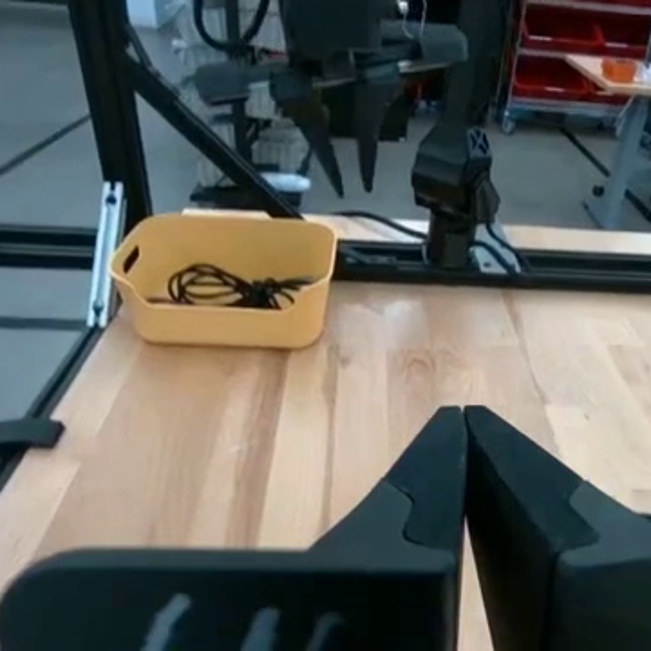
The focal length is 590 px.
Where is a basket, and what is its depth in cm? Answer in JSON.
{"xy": [261, 246], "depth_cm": 60.5}
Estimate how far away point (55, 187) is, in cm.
261.9
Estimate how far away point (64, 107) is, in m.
3.556
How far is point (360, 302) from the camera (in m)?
0.636
